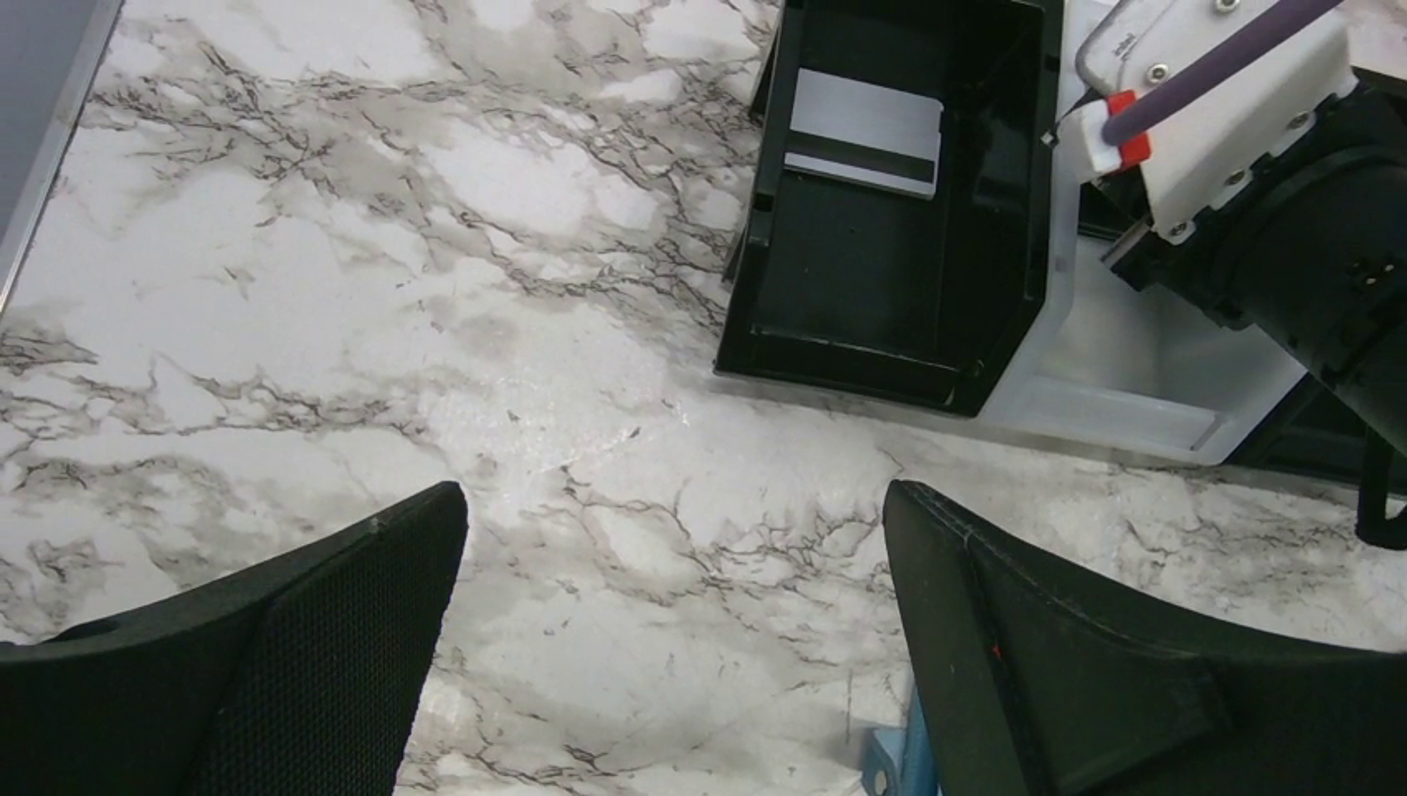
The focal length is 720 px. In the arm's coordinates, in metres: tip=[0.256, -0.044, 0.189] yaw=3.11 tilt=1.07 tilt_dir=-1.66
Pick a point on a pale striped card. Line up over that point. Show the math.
Pale striped card: at (863, 133)
Going straight down, the gripper lands at: (643, 524)
Error right in the picture ≈ 0.107 m
Error up in the picture ≈ 0.193 m
Picture right, in the arm's axes = (cos(yaw), sin(yaw)) = (cos(3.11), sin(3.11)) = (-1.000, 0.032)
Picture up, in the arm's axes = (-sin(yaw), cos(yaw)) = (-0.032, -1.000)
Move = error right * picture right + error up * picture up = 0.107 * (-1.000, 0.032) + 0.193 * (-0.032, -1.000) = (-0.113, -0.190) m
Goal = tip + move = (0.256, -0.044) + (-0.113, -0.190) = (0.143, -0.234) m
Distance to move = sqrt((-0.113)^2 + (-0.190)^2) = 0.221 m
Lined up before moving (within 0.02 m)? 0.221 >= 0.02, so no
